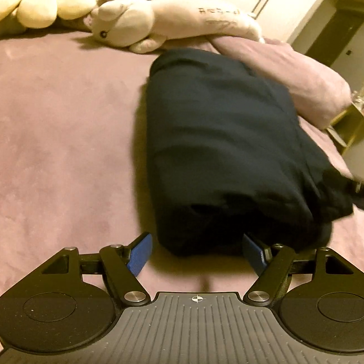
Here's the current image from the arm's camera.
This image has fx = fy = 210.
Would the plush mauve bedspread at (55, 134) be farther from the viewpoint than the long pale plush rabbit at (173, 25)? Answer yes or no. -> no
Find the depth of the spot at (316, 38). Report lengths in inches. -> The spot at (316, 38) sits about 98.4 in away.
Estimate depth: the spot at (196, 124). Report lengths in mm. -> 187 mm from the camera.
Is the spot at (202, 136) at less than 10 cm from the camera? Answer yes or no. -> no
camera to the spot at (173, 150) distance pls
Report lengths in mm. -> 178 mm.
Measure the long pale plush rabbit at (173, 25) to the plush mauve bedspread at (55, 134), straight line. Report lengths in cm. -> That's roughly 48.4 cm.
